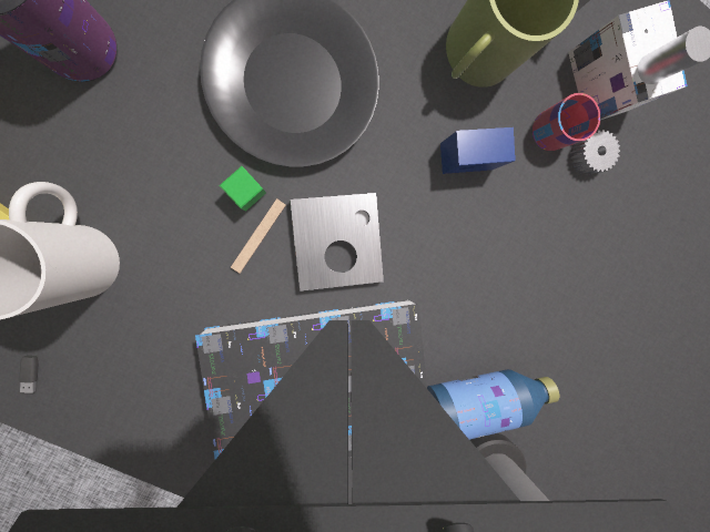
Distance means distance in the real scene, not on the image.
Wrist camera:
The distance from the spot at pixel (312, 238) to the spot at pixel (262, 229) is 0.058 metres.
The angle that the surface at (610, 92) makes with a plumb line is 0°.
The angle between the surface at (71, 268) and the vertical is 0°.
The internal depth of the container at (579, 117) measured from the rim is 0.043 metres.
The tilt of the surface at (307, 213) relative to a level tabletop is 0°.
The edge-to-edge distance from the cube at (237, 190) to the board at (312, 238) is 0.028 metres.
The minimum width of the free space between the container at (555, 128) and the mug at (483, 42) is 0.061 metres.
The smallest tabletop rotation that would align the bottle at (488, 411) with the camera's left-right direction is 8°.
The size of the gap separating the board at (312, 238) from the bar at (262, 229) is 0.006 metres.
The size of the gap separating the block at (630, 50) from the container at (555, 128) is 0.023 metres.
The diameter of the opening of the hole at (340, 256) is 0.038 metres.
